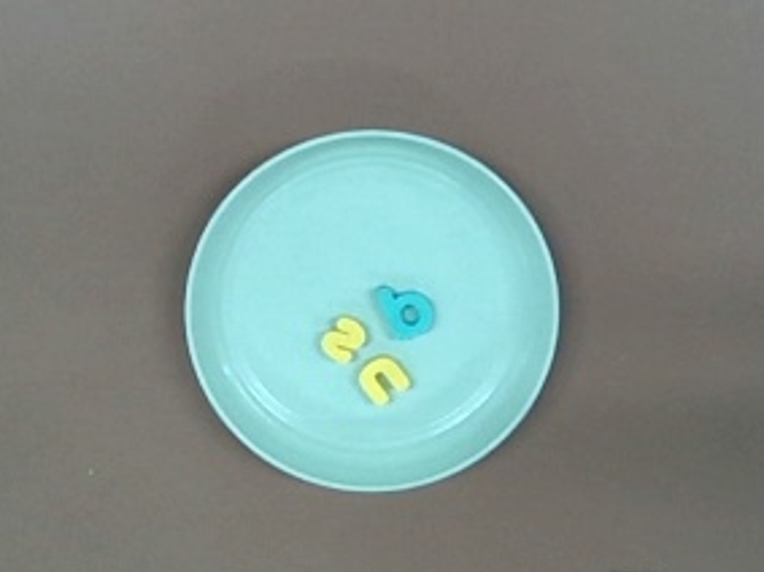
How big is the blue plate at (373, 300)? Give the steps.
True span: about 19.8 cm
Opposite edges: (187, 311), (557, 311)
Apparent span = 557 - 187 = 370 px
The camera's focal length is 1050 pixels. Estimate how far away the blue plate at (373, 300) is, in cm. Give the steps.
Depth = focal length * true span / apparent span = 1050 * 19.8 / 370 = 56.2 cm
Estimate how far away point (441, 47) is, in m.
0.557
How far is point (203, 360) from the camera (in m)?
0.562
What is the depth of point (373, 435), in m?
0.584
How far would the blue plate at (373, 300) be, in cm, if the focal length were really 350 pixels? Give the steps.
Depth = focal length * true span / apparent span = 350 * 19.8 / 370 = 18.7 cm
